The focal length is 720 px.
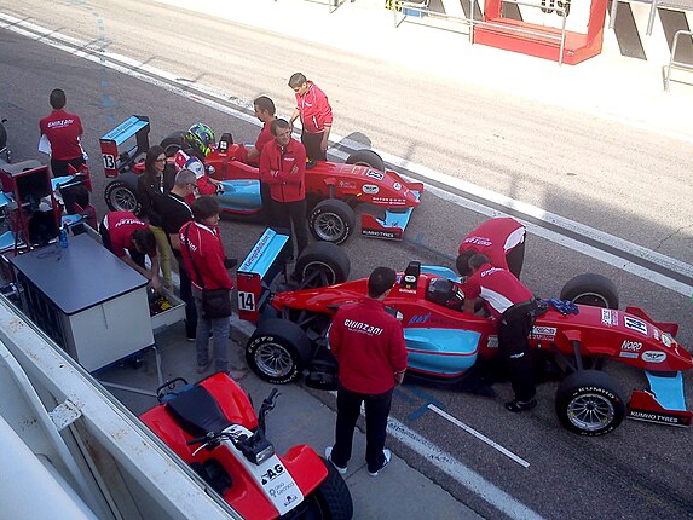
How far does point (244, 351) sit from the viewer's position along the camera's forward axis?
6.84 meters

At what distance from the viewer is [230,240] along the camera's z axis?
344 inches

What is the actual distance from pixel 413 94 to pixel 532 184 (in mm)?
4288

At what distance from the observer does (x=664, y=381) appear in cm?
601

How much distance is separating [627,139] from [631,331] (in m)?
6.82

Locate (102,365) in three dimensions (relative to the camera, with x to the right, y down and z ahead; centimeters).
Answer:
(-205, 89, 602)

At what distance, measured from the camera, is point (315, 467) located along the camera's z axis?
14.4ft

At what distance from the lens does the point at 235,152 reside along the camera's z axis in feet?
30.2

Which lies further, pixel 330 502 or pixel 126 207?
pixel 126 207

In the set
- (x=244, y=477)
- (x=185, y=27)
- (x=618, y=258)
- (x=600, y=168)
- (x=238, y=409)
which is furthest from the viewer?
(x=185, y=27)

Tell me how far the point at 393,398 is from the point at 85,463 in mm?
4301

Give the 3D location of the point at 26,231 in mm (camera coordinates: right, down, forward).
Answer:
(-3045, -270, 6822)

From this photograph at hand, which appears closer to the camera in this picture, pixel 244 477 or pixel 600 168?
pixel 244 477

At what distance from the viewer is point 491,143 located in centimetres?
1168

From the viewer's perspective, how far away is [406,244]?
28.5 ft

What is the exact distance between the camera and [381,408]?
5029 mm

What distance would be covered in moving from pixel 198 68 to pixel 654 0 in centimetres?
924

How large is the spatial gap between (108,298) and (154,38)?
43.5ft

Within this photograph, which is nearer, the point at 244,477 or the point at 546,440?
the point at 244,477

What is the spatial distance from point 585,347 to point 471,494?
5.22 ft

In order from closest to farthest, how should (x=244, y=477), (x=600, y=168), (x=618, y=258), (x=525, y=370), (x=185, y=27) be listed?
1. (x=244, y=477)
2. (x=525, y=370)
3. (x=618, y=258)
4. (x=600, y=168)
5. (x=185, y=27)

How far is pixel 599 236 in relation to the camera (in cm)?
895

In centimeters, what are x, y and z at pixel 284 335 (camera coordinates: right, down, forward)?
(-52, 63, 602)
